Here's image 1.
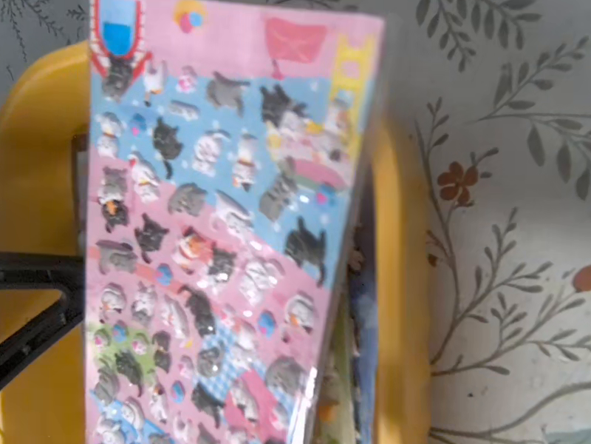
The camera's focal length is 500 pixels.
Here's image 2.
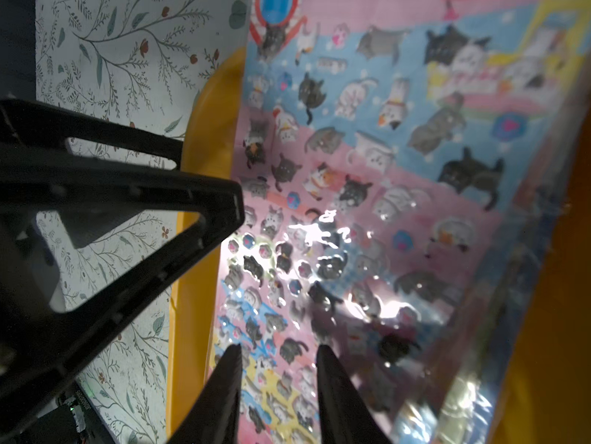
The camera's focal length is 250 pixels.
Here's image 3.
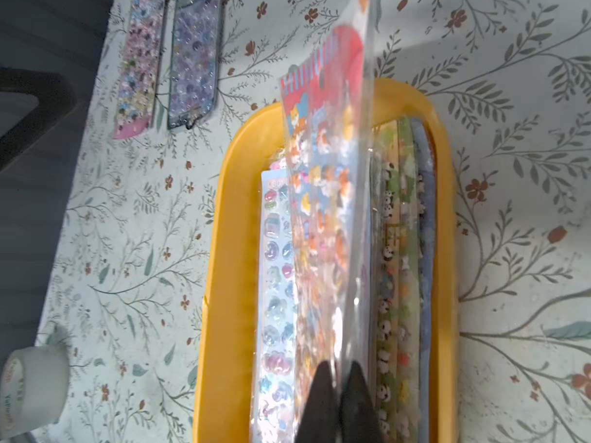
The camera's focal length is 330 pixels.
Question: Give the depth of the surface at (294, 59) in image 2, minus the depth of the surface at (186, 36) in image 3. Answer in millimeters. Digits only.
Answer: -338

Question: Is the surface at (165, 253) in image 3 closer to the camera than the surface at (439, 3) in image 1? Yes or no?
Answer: No

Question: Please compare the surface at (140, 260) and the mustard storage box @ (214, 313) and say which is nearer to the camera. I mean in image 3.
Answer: mustard storage box @ (214, 313)

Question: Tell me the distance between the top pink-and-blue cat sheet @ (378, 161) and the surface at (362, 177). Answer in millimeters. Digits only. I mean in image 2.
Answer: 7

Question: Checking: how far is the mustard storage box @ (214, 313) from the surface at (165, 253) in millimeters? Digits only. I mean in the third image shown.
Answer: 197

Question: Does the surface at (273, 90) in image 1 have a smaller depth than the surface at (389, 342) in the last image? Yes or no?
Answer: Yes

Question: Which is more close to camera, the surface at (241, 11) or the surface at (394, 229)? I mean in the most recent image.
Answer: surface at (394, 229)

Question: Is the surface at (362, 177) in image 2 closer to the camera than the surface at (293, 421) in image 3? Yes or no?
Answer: Yes

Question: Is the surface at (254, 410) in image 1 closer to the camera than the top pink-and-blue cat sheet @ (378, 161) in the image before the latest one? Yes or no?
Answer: No

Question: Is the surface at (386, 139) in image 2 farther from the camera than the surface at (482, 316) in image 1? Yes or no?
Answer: No

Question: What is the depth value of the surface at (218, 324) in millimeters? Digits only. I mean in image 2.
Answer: 139

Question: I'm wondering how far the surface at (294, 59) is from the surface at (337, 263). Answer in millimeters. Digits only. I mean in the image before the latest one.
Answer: 68

